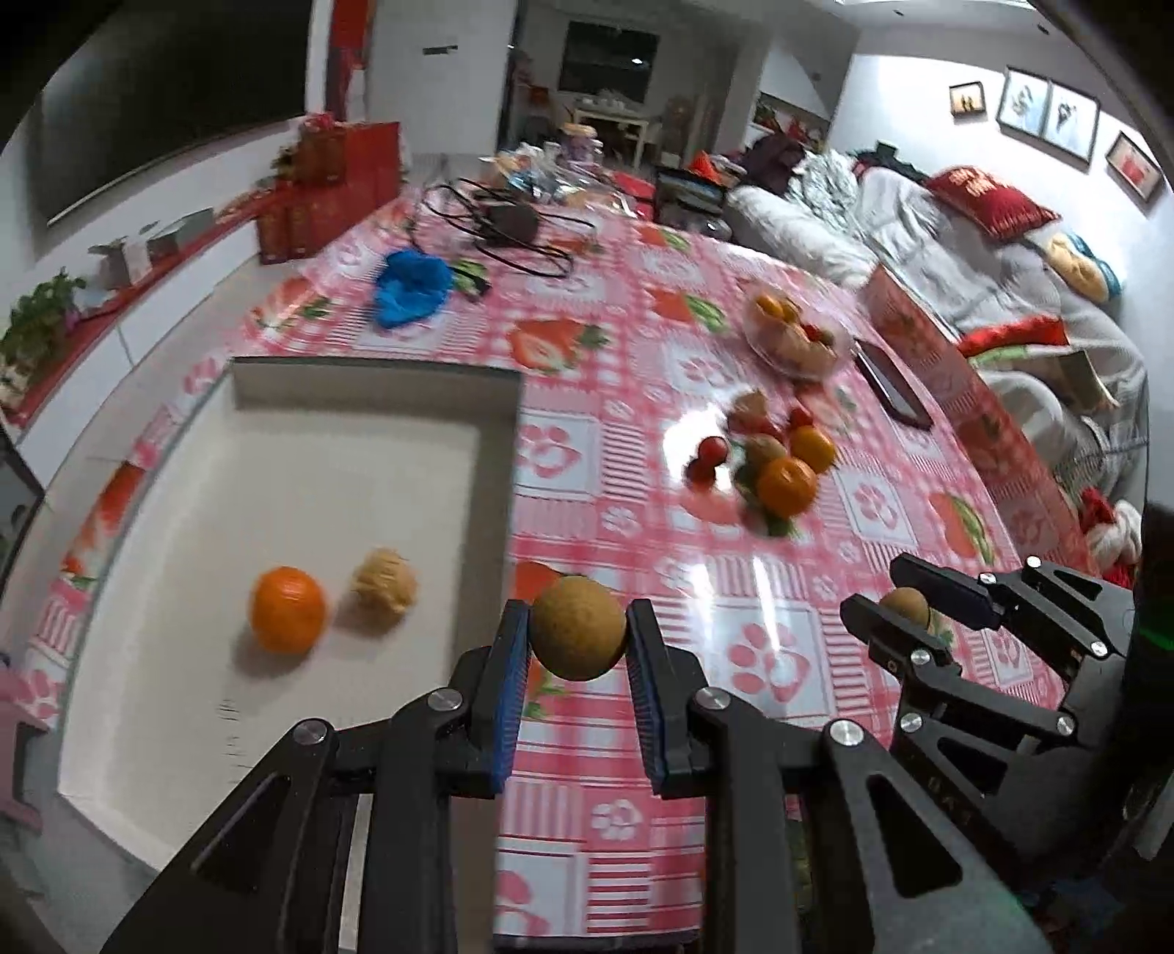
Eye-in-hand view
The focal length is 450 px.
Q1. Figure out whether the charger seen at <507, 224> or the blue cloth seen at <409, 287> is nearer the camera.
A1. the blue cloth

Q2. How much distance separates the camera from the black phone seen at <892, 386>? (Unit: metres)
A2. roughly 0.409 metres

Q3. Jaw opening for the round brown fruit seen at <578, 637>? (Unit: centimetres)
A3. roughly 2.3 centimetres

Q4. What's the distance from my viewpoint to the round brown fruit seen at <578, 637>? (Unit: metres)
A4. roughly 0.102 metres

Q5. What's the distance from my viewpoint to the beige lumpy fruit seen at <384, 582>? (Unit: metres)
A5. roughly 0.166 metres

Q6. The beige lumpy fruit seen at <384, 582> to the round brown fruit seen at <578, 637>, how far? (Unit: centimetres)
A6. roughly 10.0 centimetres

